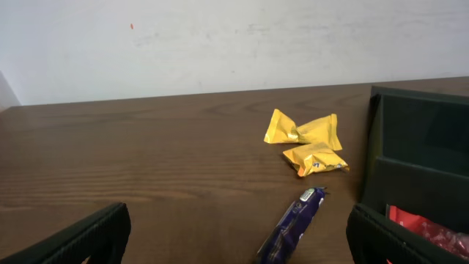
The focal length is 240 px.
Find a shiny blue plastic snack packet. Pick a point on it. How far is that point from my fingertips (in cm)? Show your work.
Where the fingertips would meet: pixel (233, 216), depth ≈ 9.5 cm
Shiny blue plastic snack packet: pixel (277, 248), depth ≈ 21.5 cm
Ahead = object depth − fingertip depth = 21.5 − 9.5 = 12.0 cm
Right of the fingertips ≈ 3.9 cm
Down from the fingertips ≈ 7.2 cm
Total distance = √(ahead² + right² + down²) = √(12.0² + 3.9² + 7.2²) = 14.5 cm
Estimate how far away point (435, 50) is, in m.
0.57
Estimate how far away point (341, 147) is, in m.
0.38
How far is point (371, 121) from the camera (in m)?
0.43
